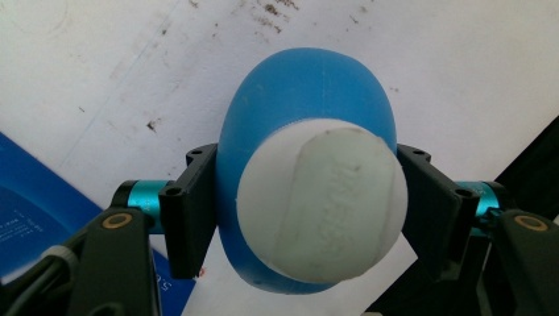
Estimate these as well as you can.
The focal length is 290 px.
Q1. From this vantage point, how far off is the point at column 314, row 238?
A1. 6.5 centimeters

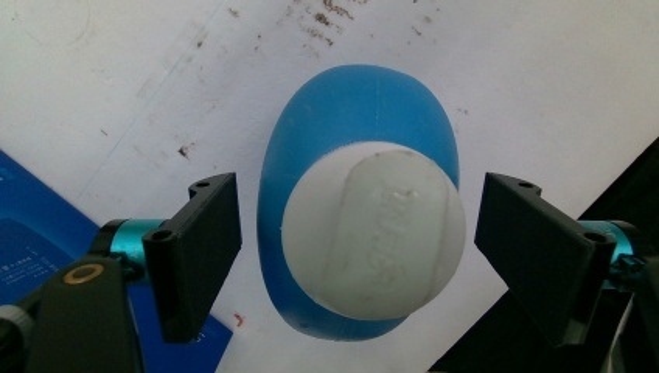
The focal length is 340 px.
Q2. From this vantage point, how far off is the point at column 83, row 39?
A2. 23.3 centimeters

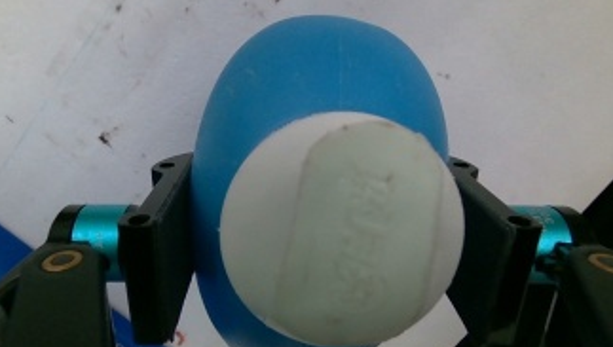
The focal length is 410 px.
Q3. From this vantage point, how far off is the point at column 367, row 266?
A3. 6.6 centimeters

